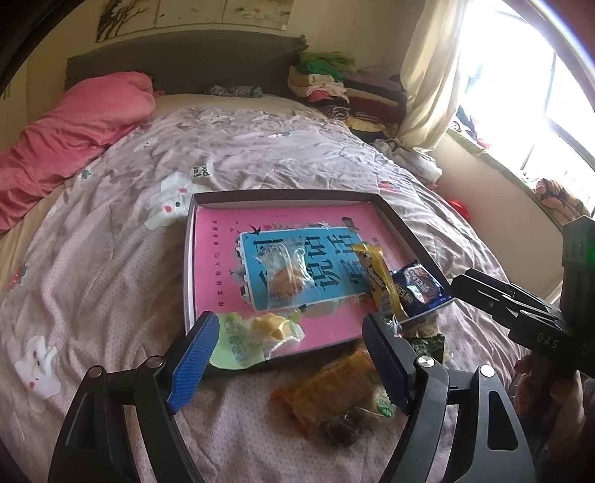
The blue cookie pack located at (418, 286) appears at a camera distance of 244 millimeters.
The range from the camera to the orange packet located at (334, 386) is 149 millimeters.
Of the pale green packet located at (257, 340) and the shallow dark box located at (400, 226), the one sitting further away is the shallow dark box.
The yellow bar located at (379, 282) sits 237 millimeters from the camera.
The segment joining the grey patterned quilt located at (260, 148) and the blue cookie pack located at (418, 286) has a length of 487 millimeters.
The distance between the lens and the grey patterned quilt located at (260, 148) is 539 millimeters.
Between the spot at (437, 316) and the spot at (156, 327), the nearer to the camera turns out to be the spot at (156, 327).
